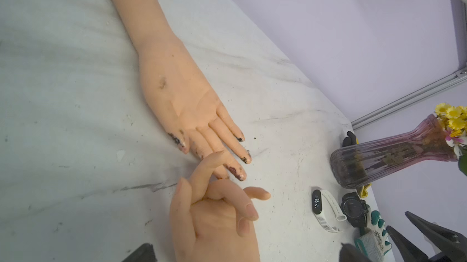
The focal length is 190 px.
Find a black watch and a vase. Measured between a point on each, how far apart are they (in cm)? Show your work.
Black watch: pixel (353, 206), depth ≈ 41.7 cm
Vase: pixel (362, 162), depth ≈ 45.2 cm
Offset in the image plane ≈ 9.9 cm
Depth offset = 45.2 - 41.7 = 3.5 cm
Total distance = √(offset in the image plane² + depth offset²) = √(9.9² + 3.5²) = 10.5 cm
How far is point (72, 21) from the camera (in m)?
0.178
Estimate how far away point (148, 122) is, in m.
0.194
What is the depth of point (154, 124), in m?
0.197
